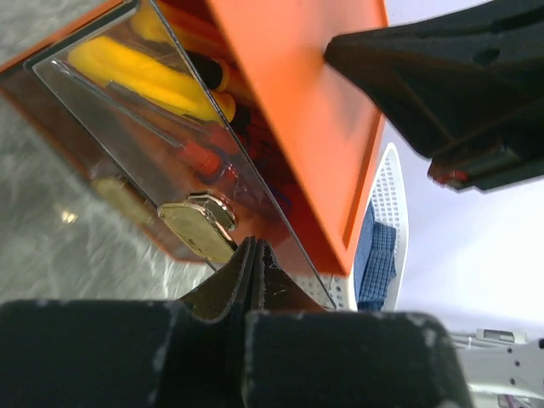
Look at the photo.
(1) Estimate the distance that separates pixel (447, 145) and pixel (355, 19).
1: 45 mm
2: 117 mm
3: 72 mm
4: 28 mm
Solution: 2
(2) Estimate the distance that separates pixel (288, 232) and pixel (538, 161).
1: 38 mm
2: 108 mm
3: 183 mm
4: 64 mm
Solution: 2
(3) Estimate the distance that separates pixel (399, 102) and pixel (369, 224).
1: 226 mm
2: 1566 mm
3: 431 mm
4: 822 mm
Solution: 3
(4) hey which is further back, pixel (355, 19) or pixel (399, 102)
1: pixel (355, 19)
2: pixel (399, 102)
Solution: 1
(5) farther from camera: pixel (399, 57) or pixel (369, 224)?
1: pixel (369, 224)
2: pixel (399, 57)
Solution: 1
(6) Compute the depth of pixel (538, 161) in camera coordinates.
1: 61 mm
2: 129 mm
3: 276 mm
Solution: 2
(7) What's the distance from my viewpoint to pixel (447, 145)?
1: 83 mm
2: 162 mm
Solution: 2
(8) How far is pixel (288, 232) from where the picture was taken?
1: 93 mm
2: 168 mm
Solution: 2
